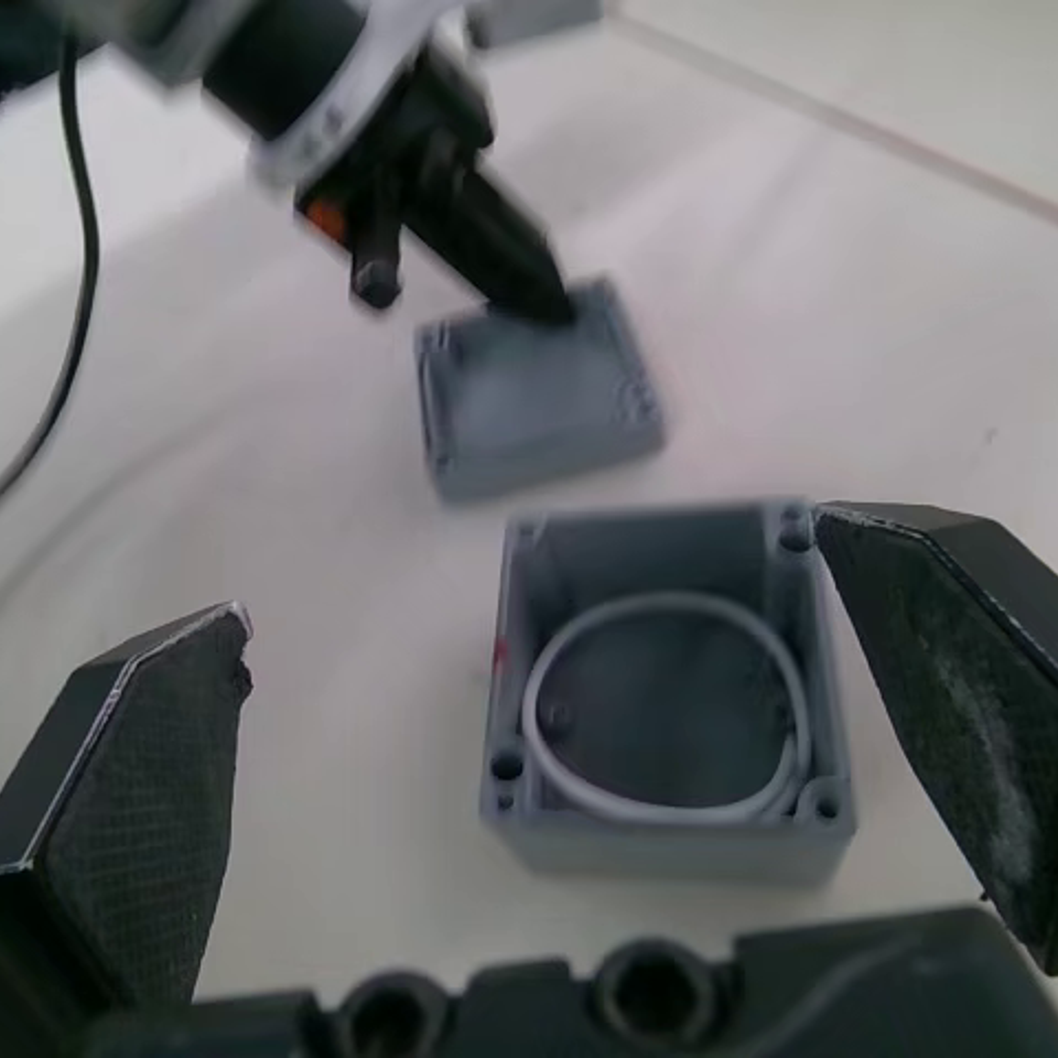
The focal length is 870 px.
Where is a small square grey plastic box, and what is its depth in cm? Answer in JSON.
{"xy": [671, 715], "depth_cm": 19.1}
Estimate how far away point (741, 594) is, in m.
0.199
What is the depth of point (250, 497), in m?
0.279
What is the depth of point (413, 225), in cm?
26.1
